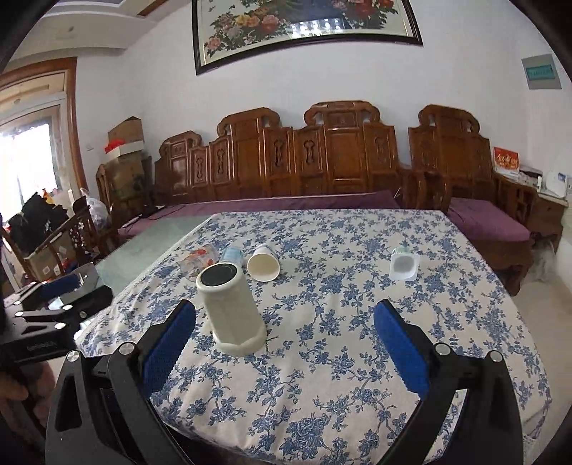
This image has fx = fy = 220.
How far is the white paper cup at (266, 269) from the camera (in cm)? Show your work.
True size ~ 7.7 cm
Opposite edges: (254, 251), (273, 279)
Apparent size = sqrt((273 - 254)**2 + (279 - 251)**2) = 34 px
Depth = focal length * true size / apparent size = 220 * 7.7 / 34 = 49.8 cm
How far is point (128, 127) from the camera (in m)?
1.59
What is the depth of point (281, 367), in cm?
28.9
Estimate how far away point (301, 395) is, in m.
0.24
